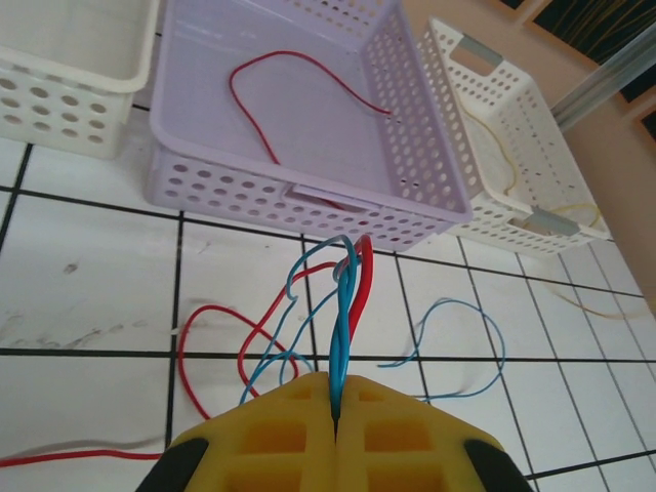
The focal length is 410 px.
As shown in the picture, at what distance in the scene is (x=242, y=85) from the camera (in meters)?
0.39

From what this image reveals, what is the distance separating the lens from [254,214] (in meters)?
0.31

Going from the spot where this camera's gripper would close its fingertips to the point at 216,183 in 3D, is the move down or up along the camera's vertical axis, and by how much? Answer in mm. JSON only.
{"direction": "up", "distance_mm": 77}

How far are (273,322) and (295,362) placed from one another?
33mm

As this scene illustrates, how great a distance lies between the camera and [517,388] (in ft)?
1.26

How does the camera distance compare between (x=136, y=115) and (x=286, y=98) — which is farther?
(x=286, y=98)

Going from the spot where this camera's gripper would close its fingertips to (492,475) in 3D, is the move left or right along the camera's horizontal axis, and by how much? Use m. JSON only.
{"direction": "right", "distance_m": 0.022}

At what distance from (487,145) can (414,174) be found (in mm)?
261

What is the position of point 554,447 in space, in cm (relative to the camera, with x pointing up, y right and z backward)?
(-18.5, 21.1, -37.2)

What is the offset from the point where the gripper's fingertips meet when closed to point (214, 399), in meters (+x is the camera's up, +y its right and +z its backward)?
(-0.059, -0.070, -0.155)

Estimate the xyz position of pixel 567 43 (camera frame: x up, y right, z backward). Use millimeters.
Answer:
(356, 419, -697)

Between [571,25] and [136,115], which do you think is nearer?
[136,115]

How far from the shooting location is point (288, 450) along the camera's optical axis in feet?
0.24

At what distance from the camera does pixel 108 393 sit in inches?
8.77

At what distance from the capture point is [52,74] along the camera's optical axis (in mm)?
213

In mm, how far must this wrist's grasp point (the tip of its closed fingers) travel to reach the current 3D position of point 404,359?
257

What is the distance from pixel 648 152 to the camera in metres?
0.70

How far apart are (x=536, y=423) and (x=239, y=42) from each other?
48.0cm

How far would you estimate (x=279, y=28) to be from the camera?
474mm

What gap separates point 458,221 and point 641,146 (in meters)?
0.62

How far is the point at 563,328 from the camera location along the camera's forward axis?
0.47 meters

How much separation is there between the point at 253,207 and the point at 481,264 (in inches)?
11.03

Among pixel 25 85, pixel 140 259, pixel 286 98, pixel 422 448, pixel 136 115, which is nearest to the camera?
pixel 422 448

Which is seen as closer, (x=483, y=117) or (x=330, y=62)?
(x=330, y=62)

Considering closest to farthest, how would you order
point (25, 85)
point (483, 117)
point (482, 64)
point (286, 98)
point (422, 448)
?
1. point (422, 448)
2. point (25, 85)
3. point (286, 98)
4. point (482, 64)
5. point (483, 117)

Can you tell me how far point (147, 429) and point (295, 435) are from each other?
0.628 feet

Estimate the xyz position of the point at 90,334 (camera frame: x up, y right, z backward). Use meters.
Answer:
(-0.050, -0.136, -0.232)
